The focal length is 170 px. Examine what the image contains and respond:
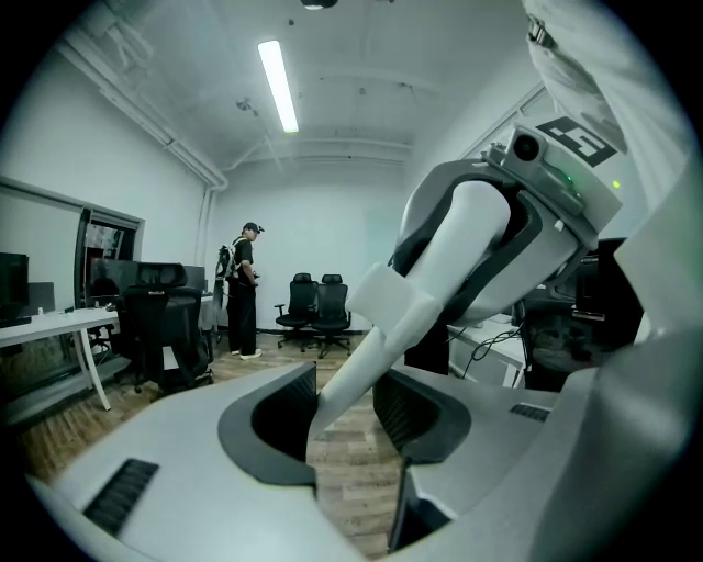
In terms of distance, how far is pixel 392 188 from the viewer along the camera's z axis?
2913mm

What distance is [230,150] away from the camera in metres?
2.277

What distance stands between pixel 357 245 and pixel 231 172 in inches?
121.72

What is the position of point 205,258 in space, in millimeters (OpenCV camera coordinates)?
(-2775, -459, 2636)

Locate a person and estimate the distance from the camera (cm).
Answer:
(242, 298), 188.6 cm

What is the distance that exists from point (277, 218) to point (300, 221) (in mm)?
440

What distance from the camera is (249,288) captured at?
6.335 feet

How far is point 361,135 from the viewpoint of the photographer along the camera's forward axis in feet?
7.959

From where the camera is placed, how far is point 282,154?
2.536 metres

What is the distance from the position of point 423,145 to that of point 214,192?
391.1 centimetres

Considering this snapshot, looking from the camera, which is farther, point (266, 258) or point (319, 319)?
point (266, 258)

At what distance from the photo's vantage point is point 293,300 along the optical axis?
271.5cm

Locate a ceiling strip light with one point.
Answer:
(279, 88)

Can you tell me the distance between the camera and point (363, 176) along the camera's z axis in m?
2.884

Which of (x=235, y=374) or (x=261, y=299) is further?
(x=261, y=299)

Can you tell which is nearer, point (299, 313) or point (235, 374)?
point (235, 374)

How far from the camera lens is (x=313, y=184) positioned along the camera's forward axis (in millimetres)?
2830

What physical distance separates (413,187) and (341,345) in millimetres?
2896

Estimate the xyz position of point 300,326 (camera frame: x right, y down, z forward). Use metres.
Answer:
(-0.682, 0.633, 2.261)
